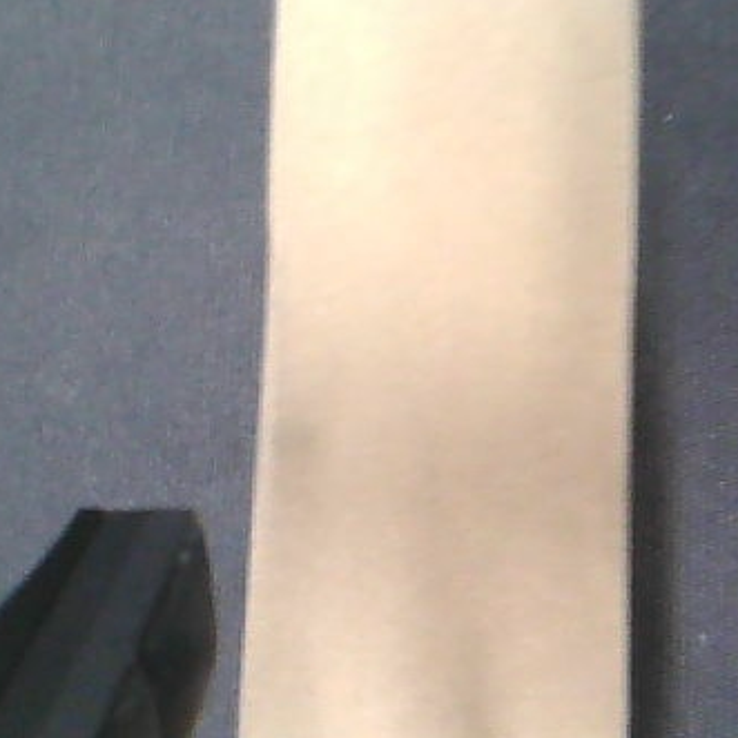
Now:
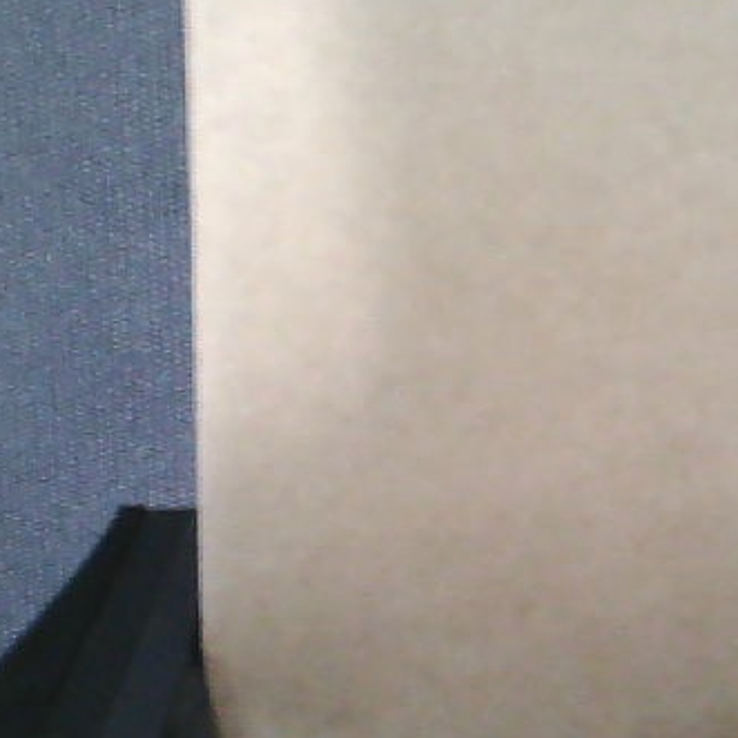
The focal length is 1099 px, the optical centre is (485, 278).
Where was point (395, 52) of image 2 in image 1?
[376, 364]
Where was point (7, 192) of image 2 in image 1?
[106, 449]
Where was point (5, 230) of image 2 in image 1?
[100, 479]
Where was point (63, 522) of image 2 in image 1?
hidden
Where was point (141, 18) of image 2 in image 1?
[223, 319]
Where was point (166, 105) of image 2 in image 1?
[235, 385]
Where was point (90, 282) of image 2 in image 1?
hidden
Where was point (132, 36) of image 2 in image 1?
[215, 332]
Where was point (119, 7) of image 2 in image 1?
[208, 311]
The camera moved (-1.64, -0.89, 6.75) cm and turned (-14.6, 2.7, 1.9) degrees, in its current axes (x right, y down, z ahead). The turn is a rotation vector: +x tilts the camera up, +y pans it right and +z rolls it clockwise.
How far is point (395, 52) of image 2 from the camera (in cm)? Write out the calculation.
Match in image 1: (376, 364)
Lens distortion: small
Without the rotation = (376, 364) rotated by (14.6, -2.7, -1.9) degrees = (320, 86)
Disparity in x = 320 - 395 = -75 px
Pixels from centre = 320 - 485 = -165 px
Depth = (focal length * move right - pixels from centre * move ahead) / disparity = (1099 * (-1.64) - (-165) * 6.75) / (-75) = (-1802.36 - (-1113.75)) / (-75) = -688.61 / (-75) = 9.2 cm
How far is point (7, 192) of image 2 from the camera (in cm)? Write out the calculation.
Match in image 1: (106, 449)
Lens distortion: small
Without the rotation = (106, 449) rotated by (14.6, -2.7, -1.9) degrees = (52, 181)
Disparity in x = 52 - 7 = 45 px
Pixels from centre = 52 - 485 = -433 px
Depth = (focal length * move right - pixels from centre * move ahead) / disparity = (1099 * (-1.64) - (-433) * 6.75) / 45 = (-1802.36 - (-2922.75)) / 45 = 1120.39 / 45 = 24.9 cm
